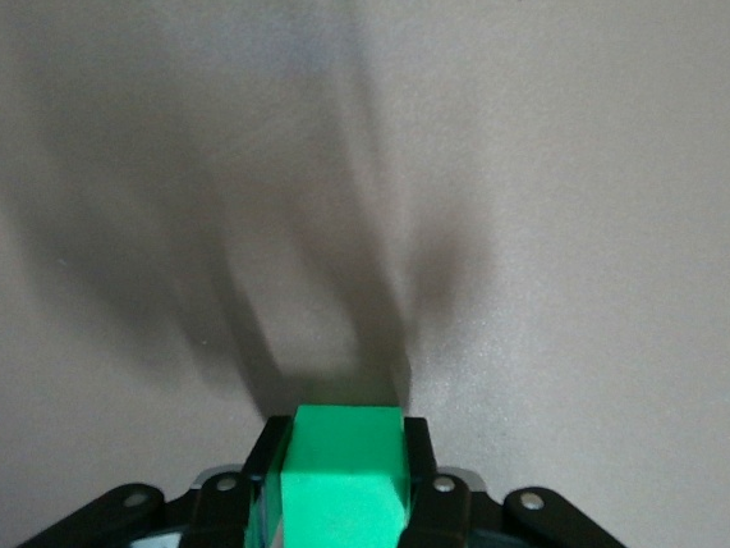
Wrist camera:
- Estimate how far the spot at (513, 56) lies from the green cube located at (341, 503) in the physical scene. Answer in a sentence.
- A string stretched from the green cube located at (341, 503) to the spot at (513, 56) would measure 125 mm.
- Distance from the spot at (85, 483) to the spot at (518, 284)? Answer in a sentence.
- Taking depth into account, the spot at (518, 284) and the spot at (85, 483) are 163 mm apart.
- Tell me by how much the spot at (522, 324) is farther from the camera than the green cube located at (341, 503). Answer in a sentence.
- The camera's distance to the spot at (522, 324) is greater than its distance to the green cube located at (341, 503) by 29 mm.
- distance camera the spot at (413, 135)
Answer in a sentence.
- From the lens, the spot at (413, 135) is about 137 mm away.
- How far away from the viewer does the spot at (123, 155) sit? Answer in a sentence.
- In this image, the depth of the spot at (123, 155) is roughly 138 mm.
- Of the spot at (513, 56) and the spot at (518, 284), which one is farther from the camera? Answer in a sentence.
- As for the spot at (518, 284) and the spot at (513, 56), the farther away is the spot at (518, 284).
